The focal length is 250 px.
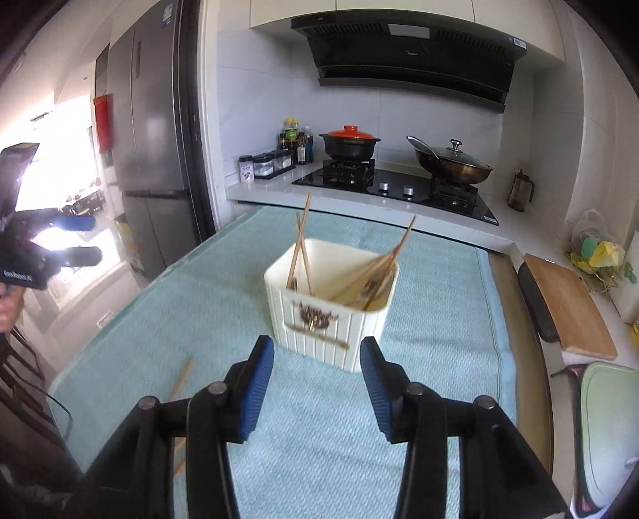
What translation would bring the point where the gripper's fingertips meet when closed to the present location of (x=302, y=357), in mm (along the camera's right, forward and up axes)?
(-22, 231, -88)

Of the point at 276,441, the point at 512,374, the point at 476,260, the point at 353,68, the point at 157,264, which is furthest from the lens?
the point at 157,264

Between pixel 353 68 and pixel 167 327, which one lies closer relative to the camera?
pixel 167 327

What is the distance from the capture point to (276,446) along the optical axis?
246mm

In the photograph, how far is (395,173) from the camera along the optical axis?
1.055 metres

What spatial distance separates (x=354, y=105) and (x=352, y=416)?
1.277m

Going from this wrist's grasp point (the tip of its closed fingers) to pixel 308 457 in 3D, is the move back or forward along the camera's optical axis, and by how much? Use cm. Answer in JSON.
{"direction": "forward", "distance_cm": 10.8}

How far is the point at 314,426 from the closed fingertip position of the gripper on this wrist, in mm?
211

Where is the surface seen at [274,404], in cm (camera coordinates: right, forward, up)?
(-5.5, 29.5, -17.2)

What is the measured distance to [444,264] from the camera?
558mm

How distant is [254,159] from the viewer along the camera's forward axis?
89.4 cm

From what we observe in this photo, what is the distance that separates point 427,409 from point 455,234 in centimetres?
70.4

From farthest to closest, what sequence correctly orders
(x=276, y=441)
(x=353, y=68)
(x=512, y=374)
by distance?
(x=353, y=68)
(x=512, y=374)
(x=276, y=441)

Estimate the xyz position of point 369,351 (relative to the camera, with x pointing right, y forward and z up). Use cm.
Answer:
(2.3, 10.1, -3.3)

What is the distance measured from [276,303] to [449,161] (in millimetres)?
740

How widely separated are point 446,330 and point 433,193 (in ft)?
1.993

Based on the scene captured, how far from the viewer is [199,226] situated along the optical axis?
0.969m

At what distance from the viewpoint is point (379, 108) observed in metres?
0.969

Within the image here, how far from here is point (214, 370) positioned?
0.334 metres

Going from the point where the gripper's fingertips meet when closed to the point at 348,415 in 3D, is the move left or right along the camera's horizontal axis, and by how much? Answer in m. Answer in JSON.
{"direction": "right", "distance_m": 0.042}

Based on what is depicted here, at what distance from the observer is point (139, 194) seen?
108.5 centimetres

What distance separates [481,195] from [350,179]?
62.4cm

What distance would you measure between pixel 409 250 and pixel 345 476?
0.535 metres

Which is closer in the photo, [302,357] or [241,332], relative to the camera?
[302,357]

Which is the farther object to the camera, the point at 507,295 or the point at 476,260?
the point at 476,260

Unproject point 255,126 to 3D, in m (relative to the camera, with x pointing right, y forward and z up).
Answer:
(-0.267, 0.921, 0.666)

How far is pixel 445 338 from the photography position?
377 mm
